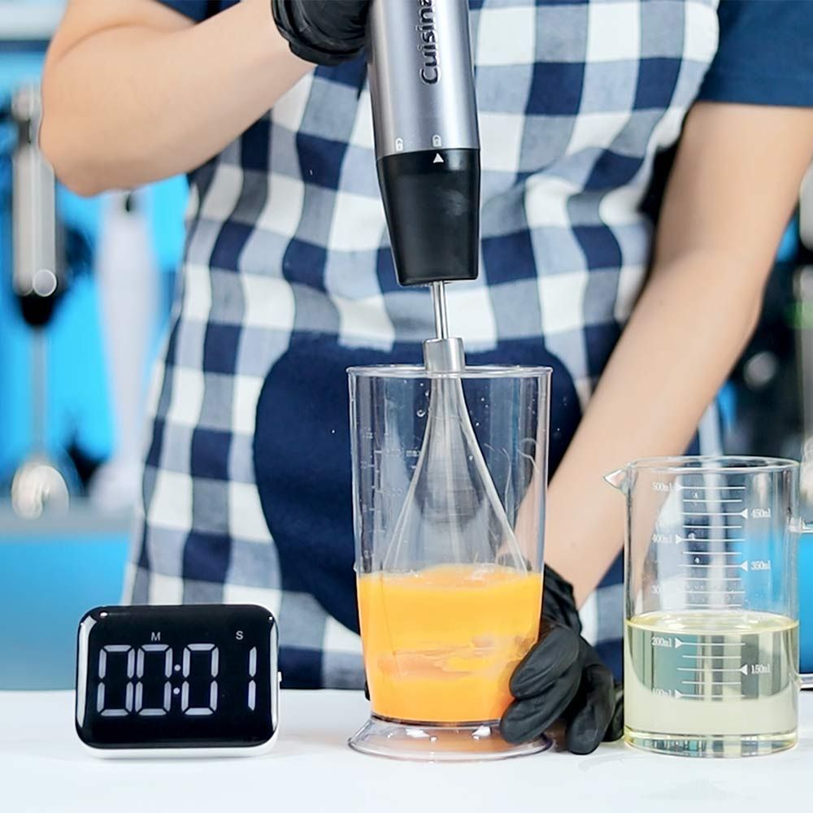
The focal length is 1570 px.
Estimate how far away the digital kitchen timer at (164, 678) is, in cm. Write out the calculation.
Edges: (75, 677), (279, 677)
Physical span: about 9.5 cm
Apparent span = 279 - 75 = 204 px
Distance from the camera = focal length * physical span / apparent span = 1570 * 9.5 / 204 = 73.1 cm
